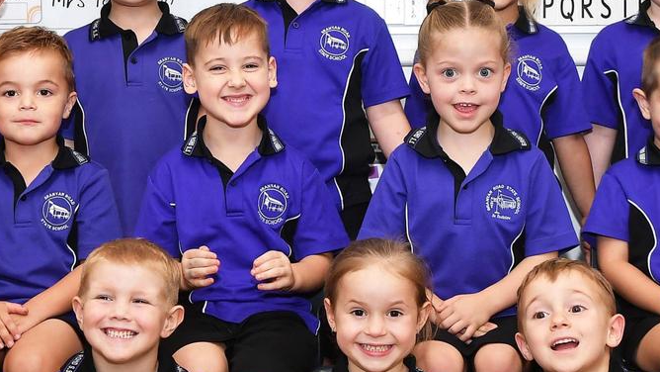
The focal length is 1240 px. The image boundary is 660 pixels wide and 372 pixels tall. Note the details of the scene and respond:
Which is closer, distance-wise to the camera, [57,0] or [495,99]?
[495,99]

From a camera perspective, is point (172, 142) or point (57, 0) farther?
point (57, 0)

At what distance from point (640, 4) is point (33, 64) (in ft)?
5.51

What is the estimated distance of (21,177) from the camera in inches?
118

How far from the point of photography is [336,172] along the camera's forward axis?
129 inches

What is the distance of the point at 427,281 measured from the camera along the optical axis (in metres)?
2.63

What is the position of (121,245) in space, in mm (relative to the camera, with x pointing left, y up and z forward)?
(429, -123, 2560)

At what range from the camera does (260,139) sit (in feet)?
9.99

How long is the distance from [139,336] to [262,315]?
0.46 m

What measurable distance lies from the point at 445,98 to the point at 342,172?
17.0 inches

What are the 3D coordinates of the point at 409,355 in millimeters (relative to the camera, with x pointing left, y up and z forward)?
(-167, -355, 2594)

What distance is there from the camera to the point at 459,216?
2.91 metres

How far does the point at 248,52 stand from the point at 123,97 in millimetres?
470

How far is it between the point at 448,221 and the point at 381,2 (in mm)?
1212

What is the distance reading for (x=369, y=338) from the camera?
248 cm

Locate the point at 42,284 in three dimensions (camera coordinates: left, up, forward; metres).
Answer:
(0.68, -0.23, 2.95)

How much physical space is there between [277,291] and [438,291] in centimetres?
38

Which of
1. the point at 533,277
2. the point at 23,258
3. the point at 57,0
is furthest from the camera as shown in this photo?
the point at 57,0

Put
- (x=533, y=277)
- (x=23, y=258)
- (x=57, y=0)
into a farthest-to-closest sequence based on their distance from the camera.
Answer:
(x=57, y=0)
(x=23, y=258)
(x=533, y=277)

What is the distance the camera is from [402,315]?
8.23 feet

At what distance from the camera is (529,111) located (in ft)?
11.1

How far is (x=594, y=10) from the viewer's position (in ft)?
12.7

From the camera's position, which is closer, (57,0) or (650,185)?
(650,185)
